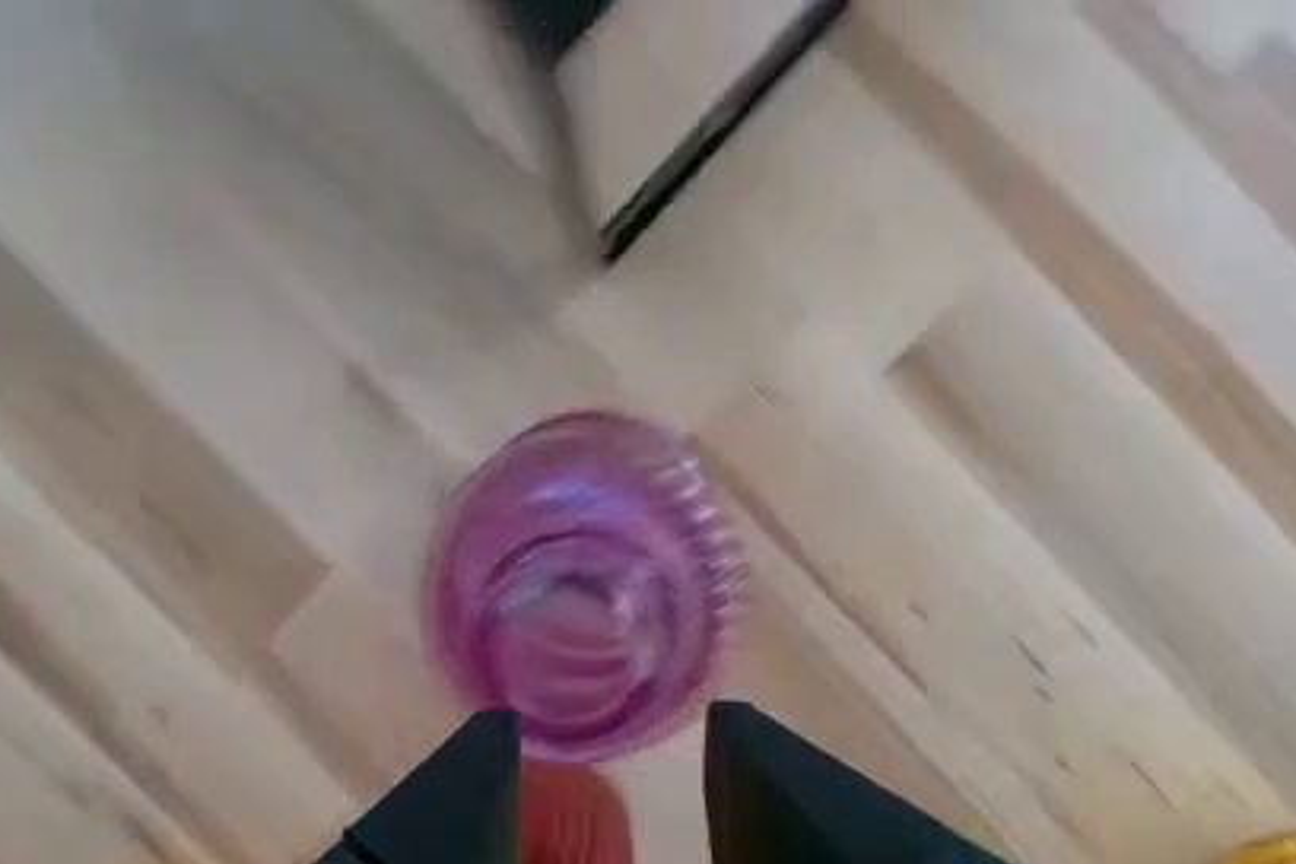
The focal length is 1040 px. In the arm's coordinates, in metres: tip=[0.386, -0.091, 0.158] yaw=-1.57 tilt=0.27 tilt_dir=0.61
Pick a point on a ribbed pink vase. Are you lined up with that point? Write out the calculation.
Ribbed pink vase: pixel (582, 576)
Going straight down, the gripper lands at: (639, 651)
Error right in the image: about -0.009 m
Error up in the image: about 0.011 m
Image right, in the arm's axes = (cos(yaw), sin(yaw)) = (cos(-1.57), sin(-1.57)) = (0.001, -1.000)
Image up, in the arm's axes = (-sin(yaw), cos(yaw)) = (1.000, 0.001)
Move = error right * image right + error up * image up = -0.009 * (0.001, -1.000) + 0.011 * (1.000, 0.001) = (0.011, 0.009) m
Goal = tip + move = (0.386, -0.091) + (0.011, 0.009) = (0.397, -0.082) m
Distance to move = sqrt(0.011^2 + 0.009^2) = 0.014 m
Lined up (within 0.02 m)? 0.014 < 0.02, so yes
